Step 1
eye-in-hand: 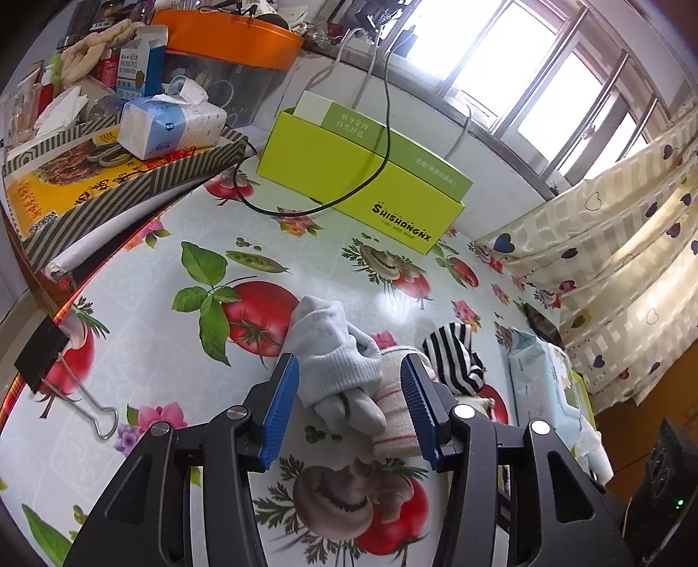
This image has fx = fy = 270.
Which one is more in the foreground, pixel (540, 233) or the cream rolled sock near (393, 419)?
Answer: the cream rolled sock near (393, 419)
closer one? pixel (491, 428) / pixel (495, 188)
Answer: pixel (491, 428)
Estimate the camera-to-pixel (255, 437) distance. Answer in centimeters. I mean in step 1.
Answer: 7.1 centimetres
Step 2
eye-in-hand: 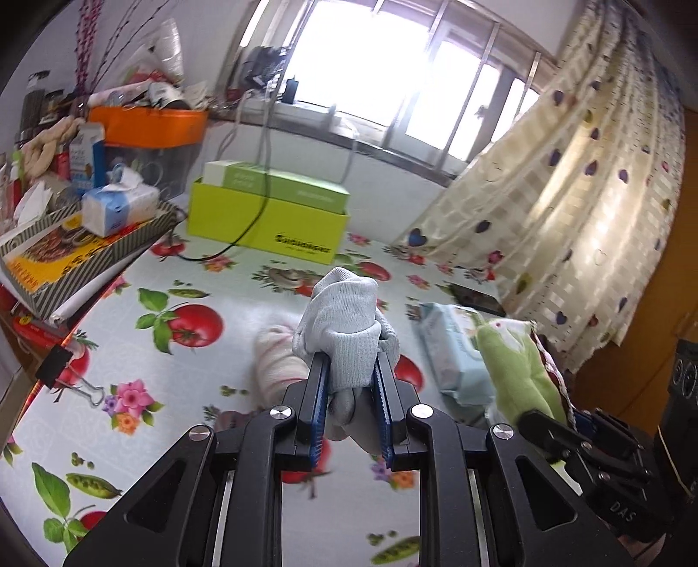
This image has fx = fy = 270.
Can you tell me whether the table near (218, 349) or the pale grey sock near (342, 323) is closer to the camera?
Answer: the pale grey sock
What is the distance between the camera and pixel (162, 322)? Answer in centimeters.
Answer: 24.3 centimetres
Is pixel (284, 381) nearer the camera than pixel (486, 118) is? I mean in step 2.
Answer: yes
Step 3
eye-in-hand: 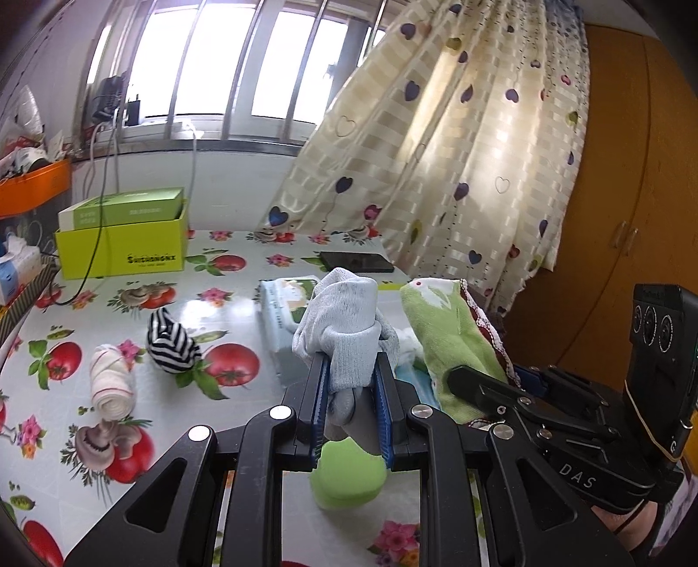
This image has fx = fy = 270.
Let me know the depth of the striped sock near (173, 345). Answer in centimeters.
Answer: 23.8 centimetres
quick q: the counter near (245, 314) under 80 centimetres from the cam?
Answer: yes
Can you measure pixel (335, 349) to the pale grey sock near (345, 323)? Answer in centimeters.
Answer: 1.4 centimetres
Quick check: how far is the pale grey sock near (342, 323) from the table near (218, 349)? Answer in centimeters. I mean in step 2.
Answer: 19.1 centimetres
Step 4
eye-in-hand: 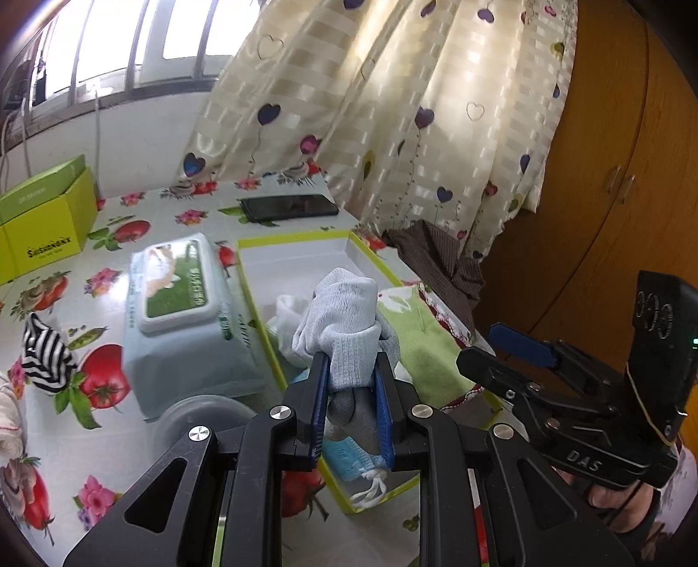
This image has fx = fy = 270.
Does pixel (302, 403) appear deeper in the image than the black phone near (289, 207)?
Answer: no
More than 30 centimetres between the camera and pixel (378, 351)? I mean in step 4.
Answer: no
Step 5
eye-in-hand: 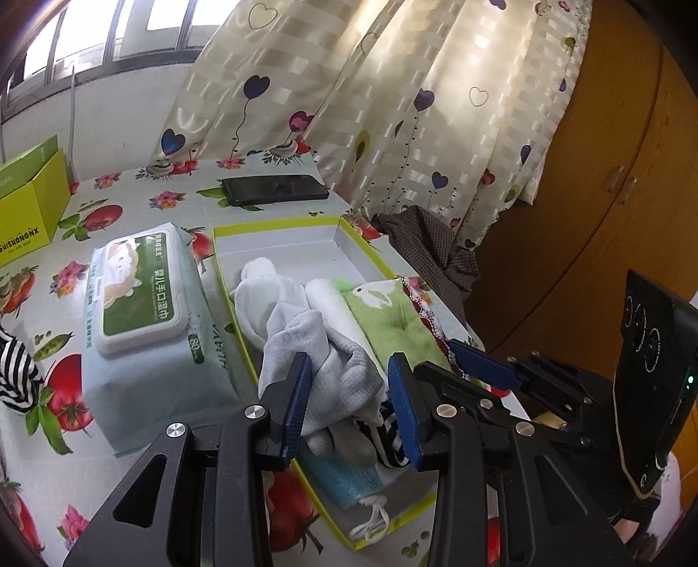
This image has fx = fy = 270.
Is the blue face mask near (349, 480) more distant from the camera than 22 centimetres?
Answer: no
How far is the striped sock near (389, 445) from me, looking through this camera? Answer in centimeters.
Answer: 13.2 centimetres
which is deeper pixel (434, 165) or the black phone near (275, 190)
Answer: pixel (434, 165)
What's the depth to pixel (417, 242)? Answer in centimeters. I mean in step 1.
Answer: 37.1 centimetres
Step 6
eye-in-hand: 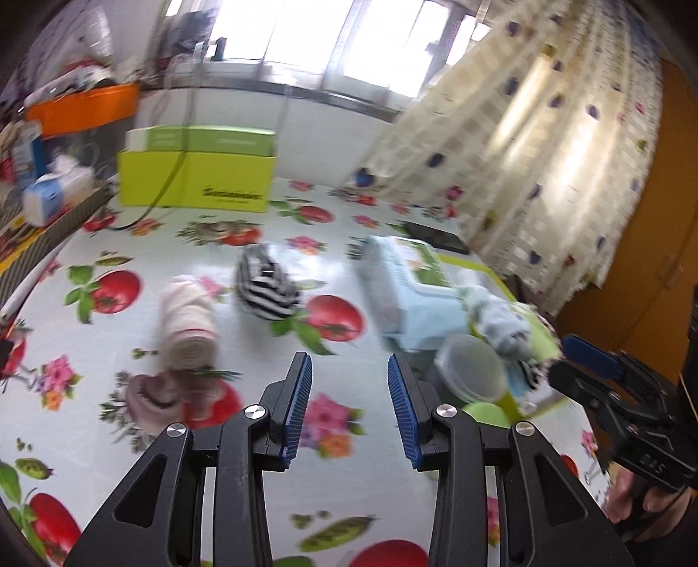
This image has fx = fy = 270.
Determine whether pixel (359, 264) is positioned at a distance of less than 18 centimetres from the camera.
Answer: no
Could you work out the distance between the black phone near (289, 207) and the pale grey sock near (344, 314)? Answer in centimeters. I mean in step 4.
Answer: 36.2 centimetres
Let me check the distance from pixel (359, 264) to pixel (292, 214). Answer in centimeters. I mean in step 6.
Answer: 15.8 centimetres
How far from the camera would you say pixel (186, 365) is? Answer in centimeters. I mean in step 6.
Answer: 18.2 centimetres
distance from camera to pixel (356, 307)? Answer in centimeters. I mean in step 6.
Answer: 30.5 centimetres
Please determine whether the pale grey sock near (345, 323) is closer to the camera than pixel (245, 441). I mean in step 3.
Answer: no
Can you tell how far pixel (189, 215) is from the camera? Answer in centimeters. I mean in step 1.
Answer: 21.7 centimetres
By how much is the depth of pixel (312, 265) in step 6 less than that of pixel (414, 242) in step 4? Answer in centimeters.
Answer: 28.7 centimetres
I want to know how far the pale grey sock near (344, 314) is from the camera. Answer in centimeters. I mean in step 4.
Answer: 11.9 centimetres
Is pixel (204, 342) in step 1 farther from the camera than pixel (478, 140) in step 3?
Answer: no
